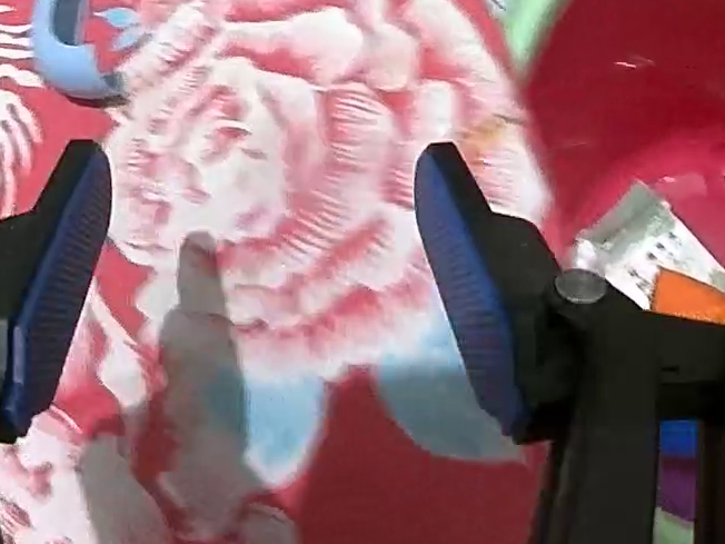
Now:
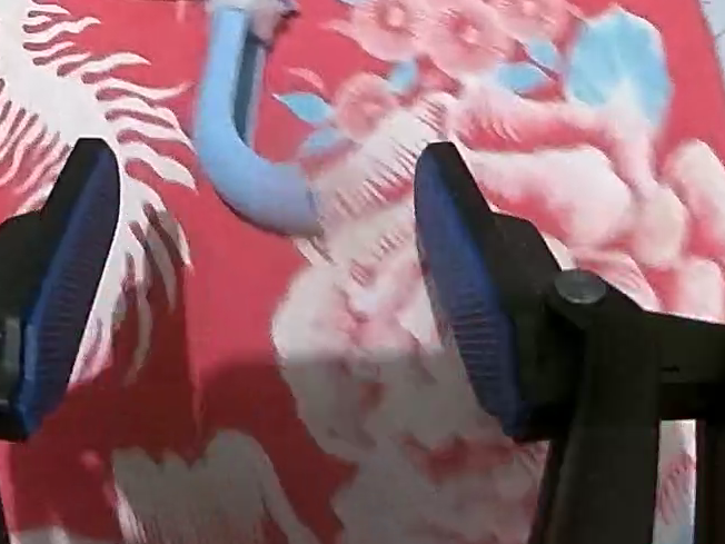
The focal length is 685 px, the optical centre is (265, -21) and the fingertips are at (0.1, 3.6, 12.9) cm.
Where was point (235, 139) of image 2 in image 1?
[61, 45]
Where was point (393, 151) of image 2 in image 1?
[175, 34]
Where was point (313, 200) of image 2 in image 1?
[119, 79]
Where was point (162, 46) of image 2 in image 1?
out of view
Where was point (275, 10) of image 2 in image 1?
out of view
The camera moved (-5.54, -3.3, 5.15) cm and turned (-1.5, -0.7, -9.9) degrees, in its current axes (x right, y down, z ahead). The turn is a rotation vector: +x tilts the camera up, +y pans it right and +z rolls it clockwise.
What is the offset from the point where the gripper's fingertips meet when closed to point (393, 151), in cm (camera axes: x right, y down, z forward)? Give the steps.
Match in image 1: (175, 34)
Lens distortion: small
Without the rotation = (175, 34) rotated by (1.5, 0.7, 9.9) degrees = (177, 0)
Parallax in x = 177 - 393 = -216 px
Pixels from centre = 177 - 265 = -88 px
Depth = (focal length × move right - pixels from centre × move ahead) / parallax = (685 × (-5.54) - (-88) × 5.15) / (-216) = (-3794.9 - (-453.2)) / (-216) = -3341.7 / (-216) = 15.5 cm
Right of the camera = (x - centre x) × depth / focal length = (393 - 265) × 15.5 / 685 = 2.9 cm
Down from the camera = (y - centre y) × depth / focal length = (151 - (-21)) × 15.5 / 685 = 3.9 cm
From the fingertips = (right, down, depth) - fingertips = (2.9, 3.9, 15.5) - (0.1, 3.6, 12.9) = (2.8, 0.3, 2.6) cm
Is that point where the fingertips would close? no
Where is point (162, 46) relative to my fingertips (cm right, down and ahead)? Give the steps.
Match in image 1: out of view, so can't triangulate
Estimated depth ≈ 18.4 cm
Right of the camera = (x - centre x) × depth / focal length = (162 - 265) × 18.4 / 685 = -2.8 cm
Down from the camera = (y - centre y) × depth / focal length = (46 - (-21)) × 18.4 / 685 = 1.8 cm
From the fingertips = (right, down, depth) - fingertips = (-2.8, 1.8, 18.4) - (0.1, 3.6, 12.9) = (-2.9, -1.8, 5.5) cm
Is that point where the fingertips would close? no
